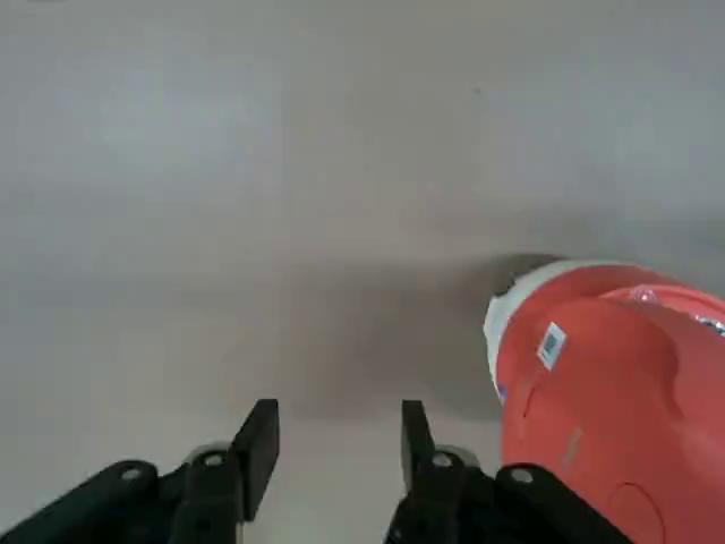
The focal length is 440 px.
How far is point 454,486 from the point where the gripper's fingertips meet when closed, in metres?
0.064

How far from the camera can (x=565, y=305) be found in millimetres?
312

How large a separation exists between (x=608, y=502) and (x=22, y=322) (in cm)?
56.8

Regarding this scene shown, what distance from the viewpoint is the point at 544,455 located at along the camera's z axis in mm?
272

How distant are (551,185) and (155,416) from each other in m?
0.501

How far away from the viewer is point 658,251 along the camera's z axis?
446 mm

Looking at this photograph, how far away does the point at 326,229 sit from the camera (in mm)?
448

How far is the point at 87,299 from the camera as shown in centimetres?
47.3

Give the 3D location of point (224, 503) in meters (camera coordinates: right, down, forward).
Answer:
(-0.027, 0.043, 0.083)

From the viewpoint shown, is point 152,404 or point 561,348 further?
point 152,404

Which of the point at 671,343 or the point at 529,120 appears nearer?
the point at 671,343

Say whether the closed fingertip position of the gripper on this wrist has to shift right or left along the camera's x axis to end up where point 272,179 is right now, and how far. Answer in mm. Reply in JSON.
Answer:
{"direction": "left", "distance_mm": 83}

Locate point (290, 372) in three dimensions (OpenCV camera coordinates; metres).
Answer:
(-0.082, 0.104, 0.489)

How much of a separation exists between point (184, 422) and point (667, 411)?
1.570 feet

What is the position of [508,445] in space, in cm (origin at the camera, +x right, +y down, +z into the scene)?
(10.2, 12.0, 31.2)

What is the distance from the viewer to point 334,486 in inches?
20.65

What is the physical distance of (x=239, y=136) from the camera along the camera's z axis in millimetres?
428

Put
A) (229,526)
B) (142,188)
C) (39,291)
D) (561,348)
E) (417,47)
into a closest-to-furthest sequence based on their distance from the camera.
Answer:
(229,526), (561,348), (417,47), (142,188), (39,291)

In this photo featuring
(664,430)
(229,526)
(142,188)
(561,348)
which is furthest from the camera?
(142,188)

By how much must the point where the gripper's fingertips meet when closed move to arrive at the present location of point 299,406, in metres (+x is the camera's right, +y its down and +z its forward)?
(-0.065, 0.095, 0.343)

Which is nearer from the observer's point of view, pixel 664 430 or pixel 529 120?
pixel 664 430

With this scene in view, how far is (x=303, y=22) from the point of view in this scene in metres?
0.401

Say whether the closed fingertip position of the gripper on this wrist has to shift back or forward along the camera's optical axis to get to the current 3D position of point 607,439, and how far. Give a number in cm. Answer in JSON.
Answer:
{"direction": "forward", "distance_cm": 6.5}

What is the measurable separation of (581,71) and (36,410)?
688 millimetres

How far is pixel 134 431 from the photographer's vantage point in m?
0.512

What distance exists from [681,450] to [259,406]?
16.4 centimetres

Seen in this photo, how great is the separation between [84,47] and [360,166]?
0.282 metres
